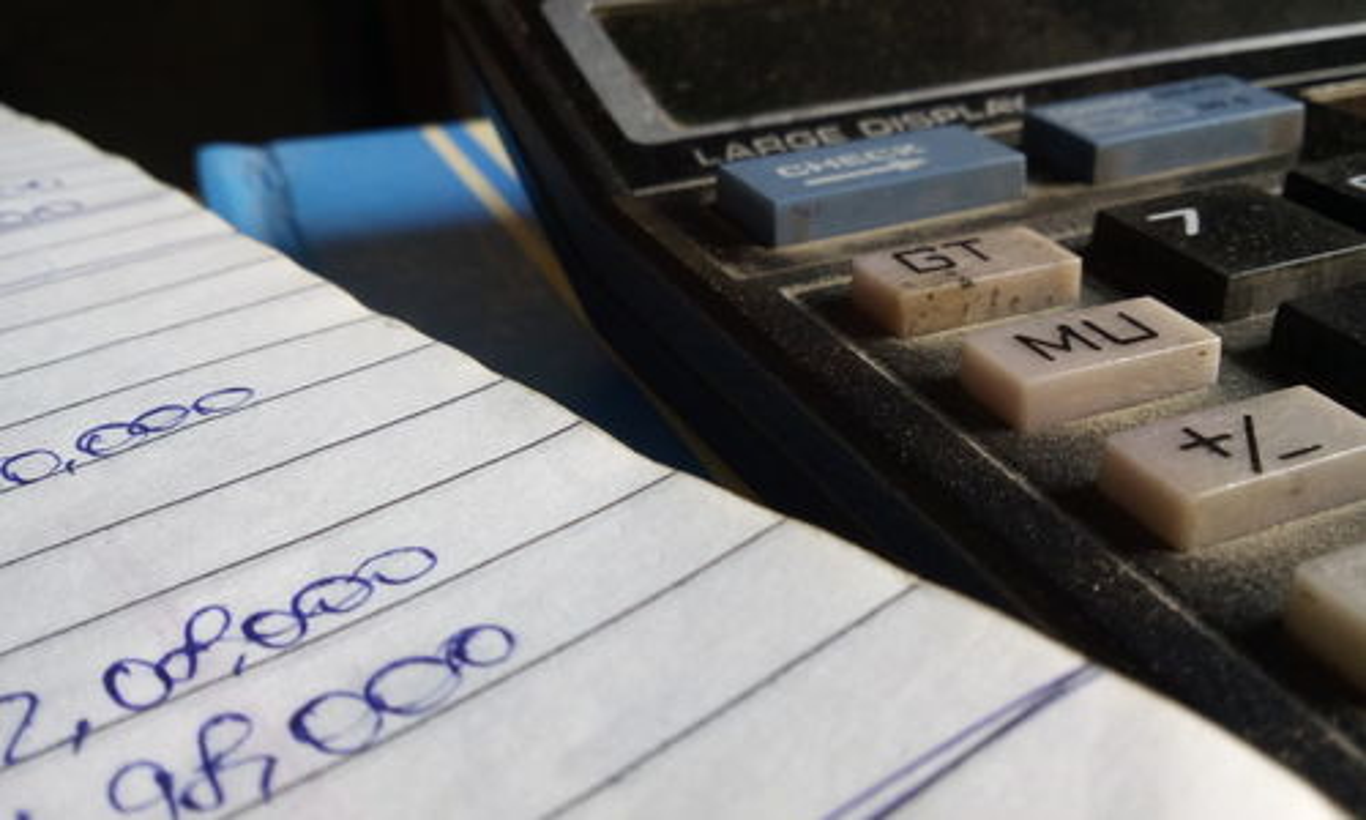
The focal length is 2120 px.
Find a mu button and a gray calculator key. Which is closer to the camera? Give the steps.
Mu button: at (1088, 362), depth ≈ 9.9 cm
Gray calculator key: at (867, 184), depth ≈ 12.0 cm
Compare the depths: 9.9 < 12.0
Closer to the camera: mu button
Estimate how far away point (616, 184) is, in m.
0.13
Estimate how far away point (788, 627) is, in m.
0.08
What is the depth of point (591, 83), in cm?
13.4
